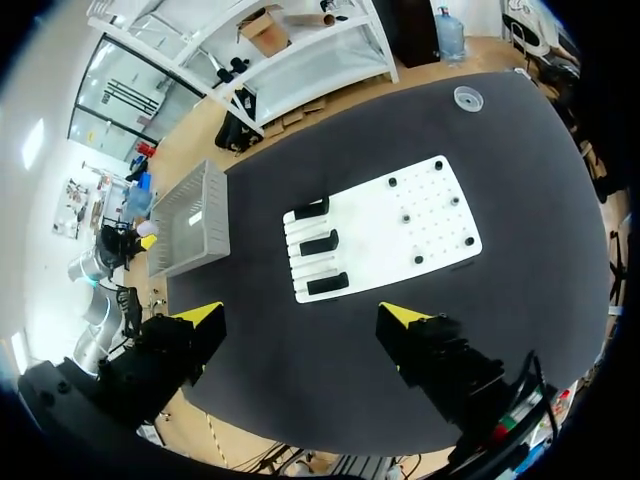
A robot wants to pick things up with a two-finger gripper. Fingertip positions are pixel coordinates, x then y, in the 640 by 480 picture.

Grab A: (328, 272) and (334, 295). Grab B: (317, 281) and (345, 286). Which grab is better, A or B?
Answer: A

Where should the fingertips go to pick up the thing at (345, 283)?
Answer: [[329, 270], [335, 298]]

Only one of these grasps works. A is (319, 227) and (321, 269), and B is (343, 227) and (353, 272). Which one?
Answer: A

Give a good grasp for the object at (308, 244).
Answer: [[320, 233], [326, 259]]

